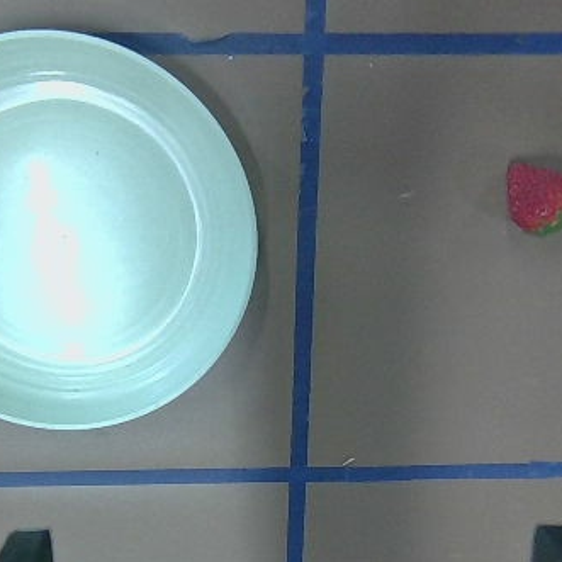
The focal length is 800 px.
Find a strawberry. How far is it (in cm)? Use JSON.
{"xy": [539, 192], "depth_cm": 38.8}
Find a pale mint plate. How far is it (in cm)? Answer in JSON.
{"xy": [56, 238], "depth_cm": 40.7}
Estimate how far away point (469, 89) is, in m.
0.393
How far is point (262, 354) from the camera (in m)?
0.441
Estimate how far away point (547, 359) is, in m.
0.447
